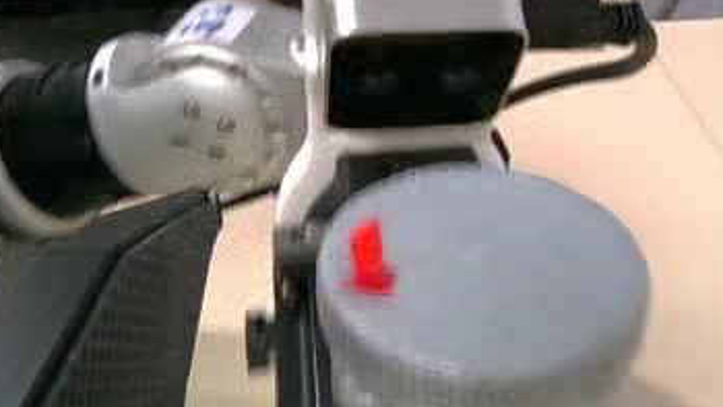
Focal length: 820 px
Input: Not the length, the width: how wide is the lid at (474, 284)?
Output: around 0.040m
Input: camera to the lid at (474, 284) distance pls
Output: around 0.093m
